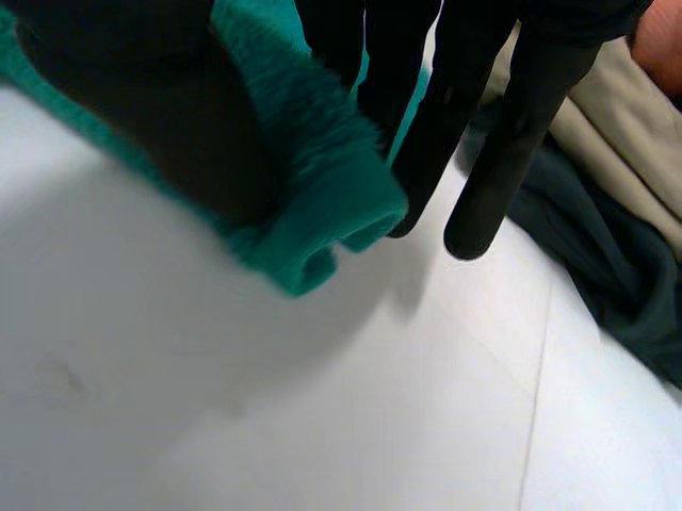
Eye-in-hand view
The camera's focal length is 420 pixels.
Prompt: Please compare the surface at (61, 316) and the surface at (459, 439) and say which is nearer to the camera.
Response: Of the surface at (61, 316) and the surface at (459, 439), the shallower in depth is the surface at (61, 316).

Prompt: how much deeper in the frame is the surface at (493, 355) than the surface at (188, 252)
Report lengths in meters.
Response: The depth of the surface at (493, 355) exceeds that of the surface at (188, 252) by 0.050 m.

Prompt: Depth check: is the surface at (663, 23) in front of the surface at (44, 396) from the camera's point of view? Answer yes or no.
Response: No.

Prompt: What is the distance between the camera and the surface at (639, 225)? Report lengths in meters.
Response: From the lens, the surface at (639, 225) is about 0.206 m away.

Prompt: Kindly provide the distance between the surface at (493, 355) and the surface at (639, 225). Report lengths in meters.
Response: The straight-line distance between the surface at (493, 355) and the surface at (639, 225) is 0.112 m.

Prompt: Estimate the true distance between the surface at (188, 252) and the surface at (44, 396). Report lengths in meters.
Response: A string stretched from the surface at (188, 252) to the surface at (44, 396) would measure 0.046 m.

